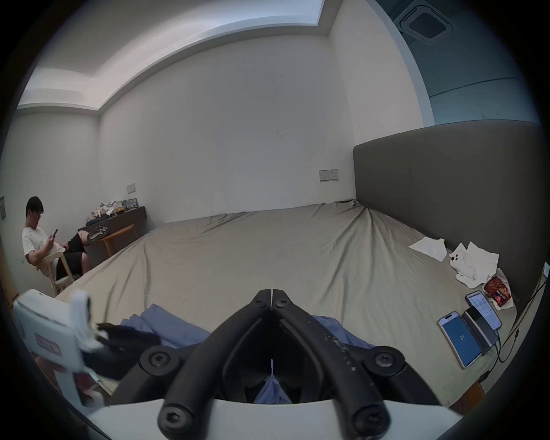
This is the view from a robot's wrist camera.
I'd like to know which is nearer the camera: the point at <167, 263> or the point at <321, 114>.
point at <167, 263>
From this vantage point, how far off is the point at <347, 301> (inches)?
14.2
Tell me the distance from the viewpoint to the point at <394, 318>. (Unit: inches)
10.4
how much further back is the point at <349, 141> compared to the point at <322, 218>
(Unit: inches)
9.7
